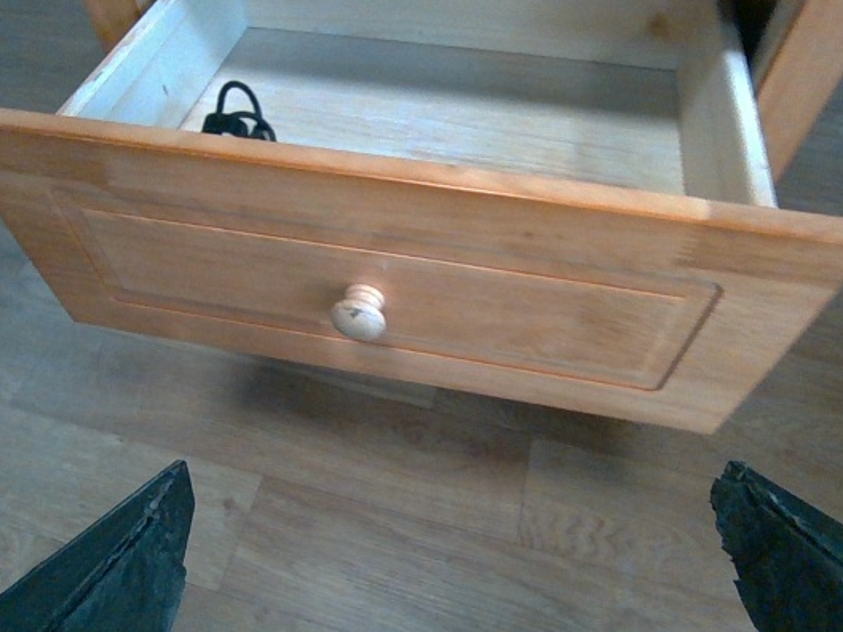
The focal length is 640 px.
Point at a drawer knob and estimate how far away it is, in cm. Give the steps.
Pixel: (360, 318)
Endpoints: (358, 284), (358, 339)
Apparent span = 339 - 284 = 55 px
Real span ≈ 2.5 cm
Distance from the camera = focal length * real span / apparent span = 640 * 2.5 / 55 = 29.1 cm
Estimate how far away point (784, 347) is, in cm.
26.7
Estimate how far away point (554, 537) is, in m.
0.56
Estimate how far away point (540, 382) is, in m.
0.33
